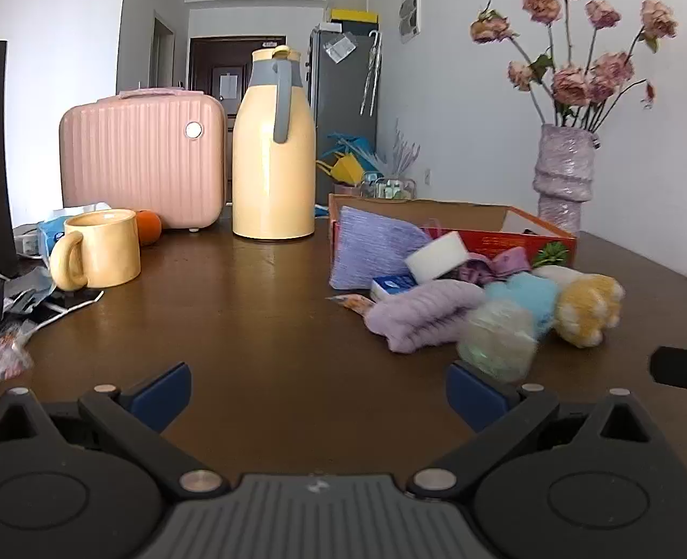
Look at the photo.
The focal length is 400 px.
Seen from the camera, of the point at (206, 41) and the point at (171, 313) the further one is the point at (206, 41).
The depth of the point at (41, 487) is 45 mm.
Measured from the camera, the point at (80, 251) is 387 mm away.
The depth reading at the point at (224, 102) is 4415 mm.
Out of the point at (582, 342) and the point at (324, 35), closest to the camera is the point at (582, 342).
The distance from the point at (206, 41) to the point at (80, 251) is 4886 mm.
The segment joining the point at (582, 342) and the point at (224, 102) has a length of 4940 mm.
